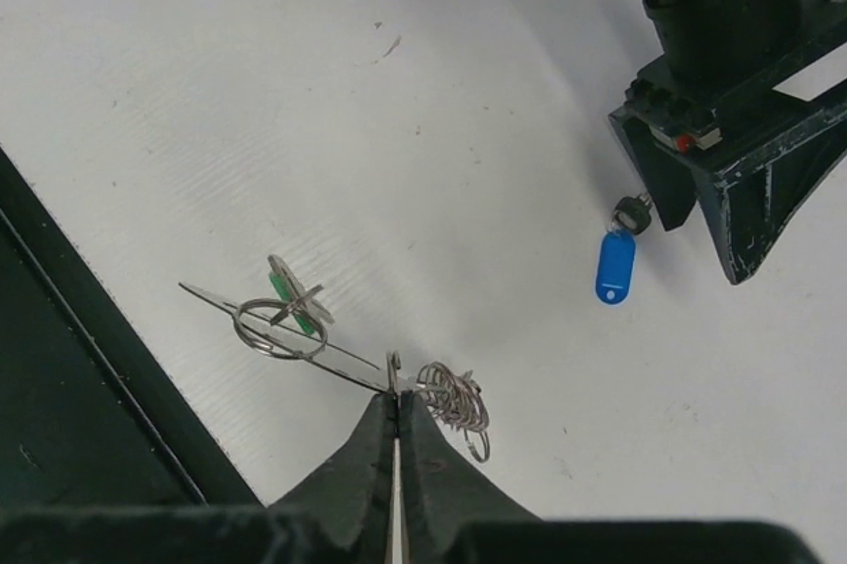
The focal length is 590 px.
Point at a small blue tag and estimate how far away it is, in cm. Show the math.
Position in the image: (618, 247)
Edge pixels: (609, 304), (621, 229)
Span in the image = sqrt((621 - 609)^2 + (304 - 229)^2) = 76 px
Real span ≈ 4.9 cm
Depth = focal length * real span / span in the image = 590 * 4.9 / 76 = 38.0 cm
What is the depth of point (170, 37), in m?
0.36
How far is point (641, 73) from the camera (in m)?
0.31
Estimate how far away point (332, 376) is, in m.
0.37
